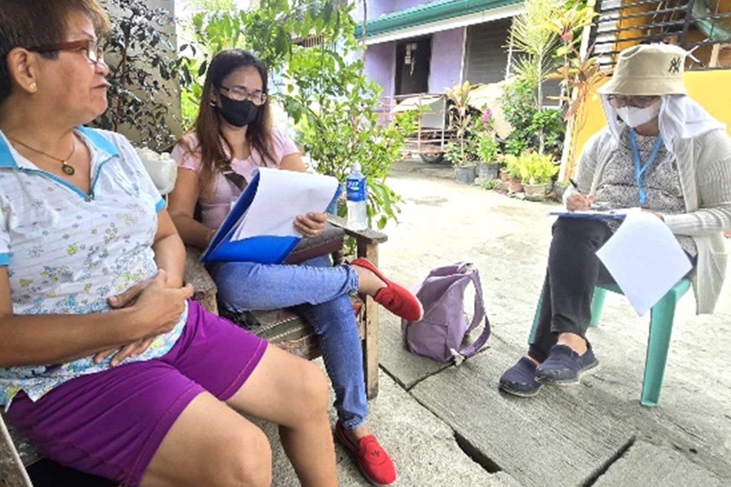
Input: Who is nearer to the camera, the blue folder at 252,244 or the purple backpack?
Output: The blue folder.
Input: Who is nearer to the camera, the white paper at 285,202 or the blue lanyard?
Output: The white paper.
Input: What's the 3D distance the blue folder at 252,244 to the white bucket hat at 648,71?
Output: 1.34 meters.
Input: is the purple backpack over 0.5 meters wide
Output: Nope.
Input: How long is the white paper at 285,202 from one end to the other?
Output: 0.29 meters.
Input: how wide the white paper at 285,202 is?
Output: 0.19 meters.
